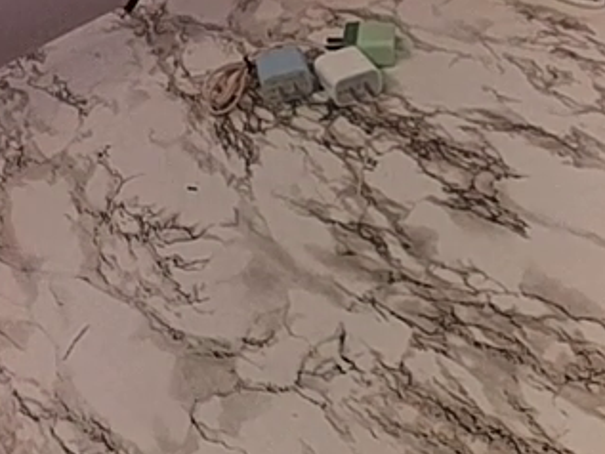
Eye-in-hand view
Prompt: Depth estimate for point (548, 208), please. (Unit: mm) Format: JSON
Response: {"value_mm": 418}

Prompt: How much is the distance from point (16, 128) to point (268, 119) (mm)? Format: JSON
Response: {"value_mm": 248}

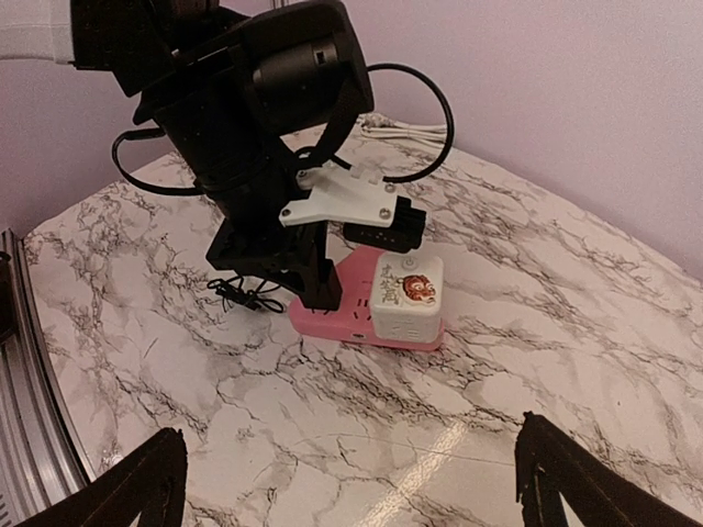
Prompt: Depth estimate for point (467, 98), please. (Unit: mm) Format: JSON
Response: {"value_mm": 593}

Prompt: How much is the distance from point (452, 338) to point (259, 357) (mm)? Format: JSON
Response: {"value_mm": 194}

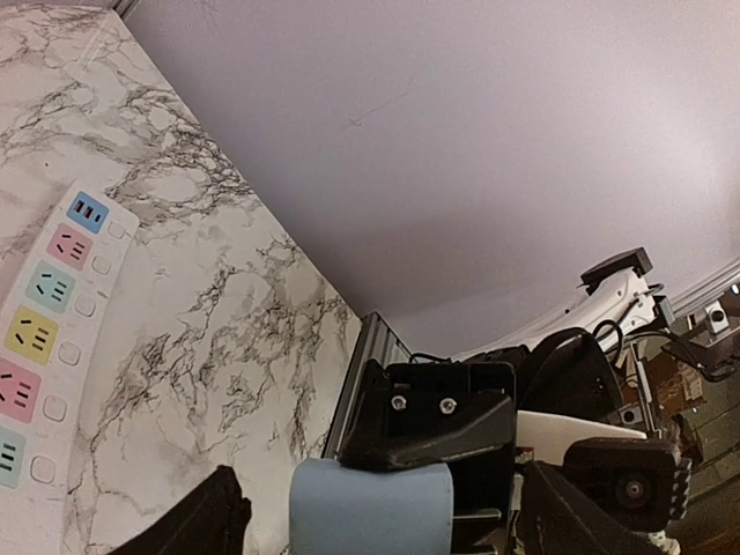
Prompt: Depth estimate for point (140, 439), please. (Unit: mm) Format: JSON
Response: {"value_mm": 251}

Prompt: How much is the distance from point (376, 467) to point (253, 486) (mm)? Format: JSON
Response: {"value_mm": 286}

